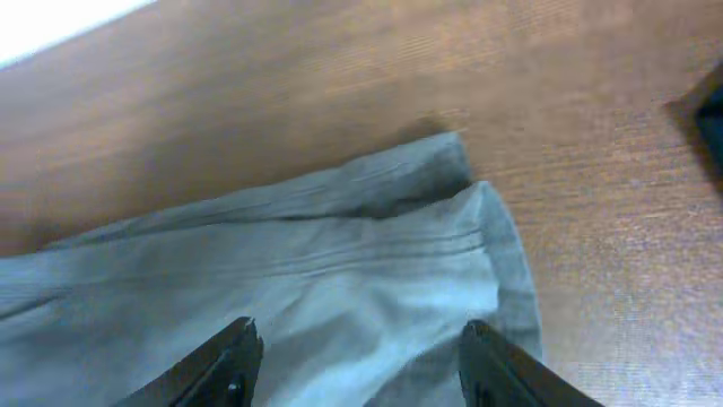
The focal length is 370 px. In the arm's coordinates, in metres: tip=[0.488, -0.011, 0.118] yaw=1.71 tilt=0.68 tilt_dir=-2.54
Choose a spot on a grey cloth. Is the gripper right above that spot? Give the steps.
Grey cloth: at (363, 253)
Going straight down, the gripper lands at: (431, 299)
Offset right in the picture ≈ -0.041 m
Offset up in the picture ≈ 0.025 m
Picture right, in the arm's axes = (cos(yaw), sin(yaw)) = (cos(1.71), sin(1.71)) = (-0.139, 0.990)
Picture up, in the arm's axes = (-sin(yaw), cos(yaw)) = (-0.990, -0.139)
Move = offset right × picture right + offset up × picture up = -0.041 × (-0.139, 0.990) + 0.025 × (-0.990, -0.139) = (-0.019, -0.044) m
Goal = tip + move = (0.488, -0.011) + (-0.019, -0.044) = (0.469, -0.055) m
Distance to move = √((-0.019)² + (-0.044)²) = 0.048 m
Lined up (within 0.02 m)? 0.048 ≥ 0.02, so no
